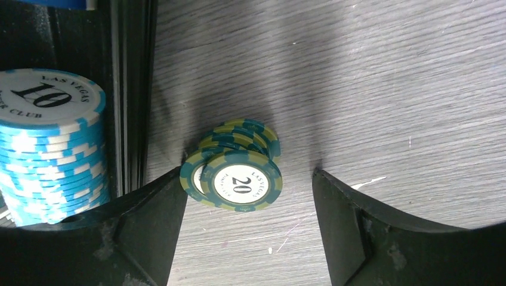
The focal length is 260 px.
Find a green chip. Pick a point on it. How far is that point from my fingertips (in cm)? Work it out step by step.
Where the fingertips would meet: pixel (249, 173), depth ~ 14.9 cm
Green chip: pixel (241, 181), depth ~ 11.8 cm
Forward = object depth - fingertip depth = 11.8 - 14.9 = -3.1 cm
Right of the fingertips ~ -0.3 cm
Down from the fingertips ~ 0.0 cm
Straight-line distance = sqrt(forward**2 + right**2 + down**2) = sqrt((-3.1)**2 + (-0.3)**2 + 0.0**2) = 3.1 cm
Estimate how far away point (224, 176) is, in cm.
11.6
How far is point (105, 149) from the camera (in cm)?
10.6
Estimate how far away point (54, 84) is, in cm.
9.7
